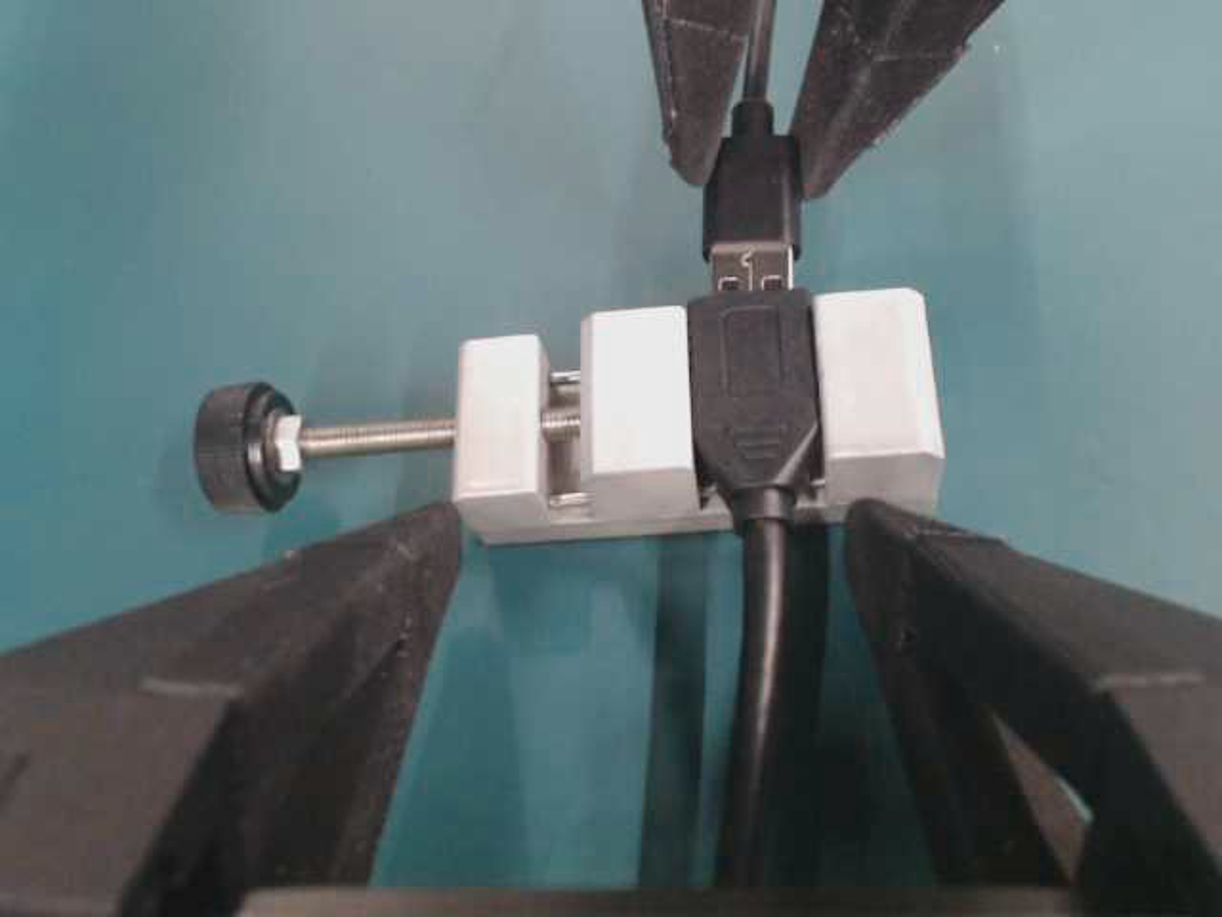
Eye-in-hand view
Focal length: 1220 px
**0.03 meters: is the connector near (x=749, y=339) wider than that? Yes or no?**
no

